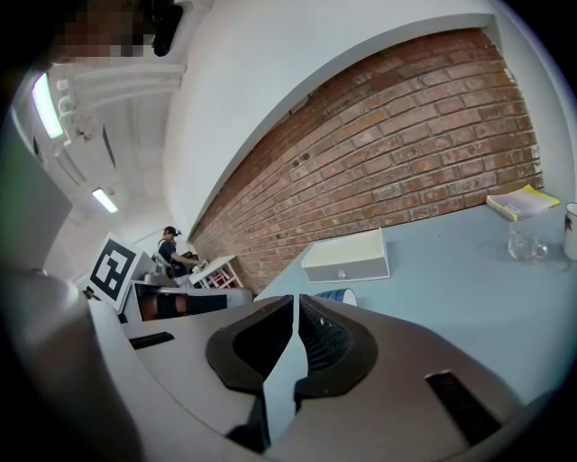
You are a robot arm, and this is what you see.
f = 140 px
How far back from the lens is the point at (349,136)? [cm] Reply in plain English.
From the lens, the point at (349,136) is about 47.0 centimeters away.
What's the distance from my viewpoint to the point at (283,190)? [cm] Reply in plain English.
From where the picture was taken, the point at (283,190) is about 77.8 centimeters away.
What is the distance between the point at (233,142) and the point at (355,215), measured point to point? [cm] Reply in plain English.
A string stretched from the point at (233,142) to the point at (355,215) would measure 75.9 centimeters.
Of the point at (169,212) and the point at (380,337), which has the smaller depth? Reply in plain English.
Of the point at (169,212) and the point at (380,337), the camera is closer to the point at (380,337).
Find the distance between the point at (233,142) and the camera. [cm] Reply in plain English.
The point at (233,142) lies at roughly 65.9 centimeters from the camera.
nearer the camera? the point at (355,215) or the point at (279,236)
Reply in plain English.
Comparing the point at (355,215) with the point at (279,236), the nearer to the camera is the point at (355,215).
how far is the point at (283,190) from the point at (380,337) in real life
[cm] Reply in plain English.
A straight line from the point at (380,337) to the point at (283,190) would be 78.9 centimeters long.
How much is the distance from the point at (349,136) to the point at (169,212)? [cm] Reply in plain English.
Measured point to point, the point at (349,136) and the point at (169,212) are 471.9 centimeters apart.
